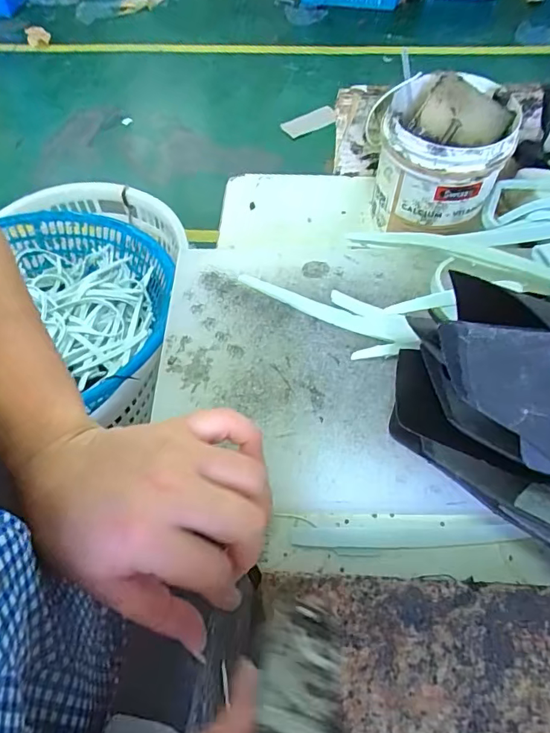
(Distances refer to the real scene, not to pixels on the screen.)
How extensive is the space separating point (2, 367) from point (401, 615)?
24.1 cm

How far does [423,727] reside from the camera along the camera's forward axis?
223mm

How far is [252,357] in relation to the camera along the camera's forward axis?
32.5 centimetres

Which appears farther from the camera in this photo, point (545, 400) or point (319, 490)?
point (319, 490)

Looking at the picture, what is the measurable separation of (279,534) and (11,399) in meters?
0.166

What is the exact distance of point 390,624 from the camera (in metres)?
0.245

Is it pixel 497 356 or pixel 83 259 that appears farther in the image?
pixel 83 259

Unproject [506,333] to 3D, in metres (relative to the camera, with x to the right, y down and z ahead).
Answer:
(0.078, -0.011, 0.162)

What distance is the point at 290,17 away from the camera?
2.158 m

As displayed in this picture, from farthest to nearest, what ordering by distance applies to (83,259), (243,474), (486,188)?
(83,259), (486,188), (243,474)

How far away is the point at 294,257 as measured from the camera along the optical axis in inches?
14.76

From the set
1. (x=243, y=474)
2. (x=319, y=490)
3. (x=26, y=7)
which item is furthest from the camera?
(x=26, y=7)

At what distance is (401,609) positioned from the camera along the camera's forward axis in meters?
0.249

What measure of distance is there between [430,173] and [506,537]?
0.811 ft

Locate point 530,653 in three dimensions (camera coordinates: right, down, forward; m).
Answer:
(0.126, 0.142, 0.237)

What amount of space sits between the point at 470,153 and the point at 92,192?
0.993 m

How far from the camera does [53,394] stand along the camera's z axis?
0.251 m

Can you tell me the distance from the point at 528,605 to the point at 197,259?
30.5 centimetres

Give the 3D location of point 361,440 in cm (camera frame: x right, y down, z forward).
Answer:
(5.3, 4.5, 29.2)

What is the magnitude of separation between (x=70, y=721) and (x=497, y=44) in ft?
7.919

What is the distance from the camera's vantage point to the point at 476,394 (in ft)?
0.662

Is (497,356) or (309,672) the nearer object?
(497,356)

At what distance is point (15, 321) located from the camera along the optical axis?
0.270 metres
